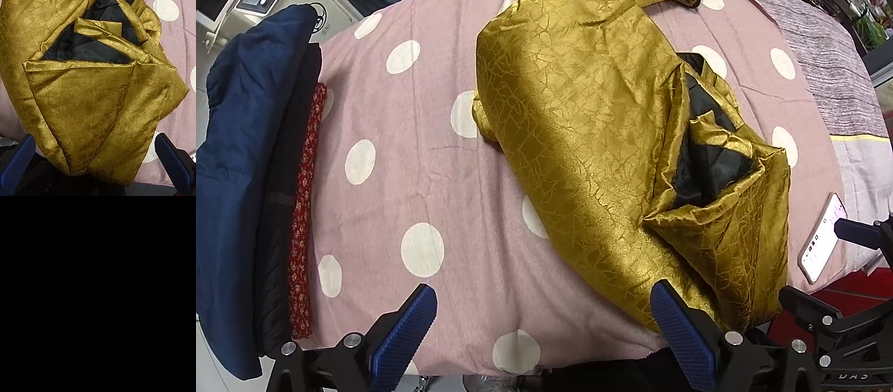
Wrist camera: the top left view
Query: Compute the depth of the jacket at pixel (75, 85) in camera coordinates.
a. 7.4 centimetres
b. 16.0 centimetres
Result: b
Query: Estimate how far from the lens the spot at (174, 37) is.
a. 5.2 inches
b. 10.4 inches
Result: b
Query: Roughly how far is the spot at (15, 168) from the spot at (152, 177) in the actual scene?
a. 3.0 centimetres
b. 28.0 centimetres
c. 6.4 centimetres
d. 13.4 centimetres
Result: b
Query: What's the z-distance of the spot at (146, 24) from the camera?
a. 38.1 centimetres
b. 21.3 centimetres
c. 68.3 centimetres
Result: b
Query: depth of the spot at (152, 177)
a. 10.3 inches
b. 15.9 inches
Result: a
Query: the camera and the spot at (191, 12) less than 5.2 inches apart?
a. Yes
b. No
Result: b
